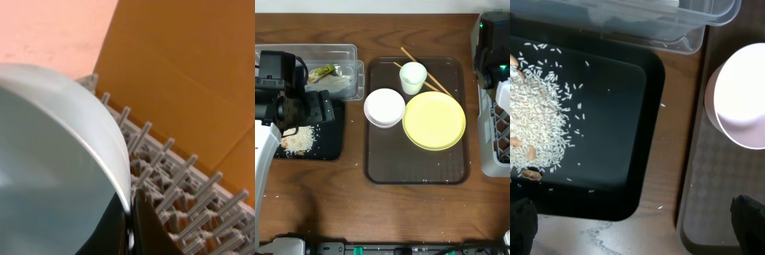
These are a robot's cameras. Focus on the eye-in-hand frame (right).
The remaining forward travel before the fingers are even with the black tray at pixel [615, 106] is 18.9 centimetres.
The black tray at pixel [615, 106] is positioned to the gripper's left.
